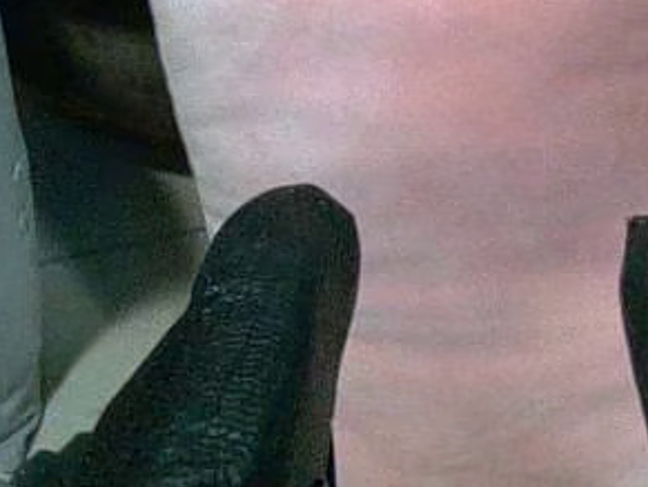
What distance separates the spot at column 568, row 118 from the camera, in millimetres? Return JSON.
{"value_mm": 321}

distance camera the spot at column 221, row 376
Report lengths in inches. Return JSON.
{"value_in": 2.6}

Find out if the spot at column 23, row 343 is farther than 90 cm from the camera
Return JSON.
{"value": false}

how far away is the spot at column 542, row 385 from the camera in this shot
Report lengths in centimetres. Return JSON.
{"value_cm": 37.3}

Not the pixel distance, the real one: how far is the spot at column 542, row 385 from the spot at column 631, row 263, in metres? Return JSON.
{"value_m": 0.287}

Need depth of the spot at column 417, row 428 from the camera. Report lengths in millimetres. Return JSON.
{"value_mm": 392}

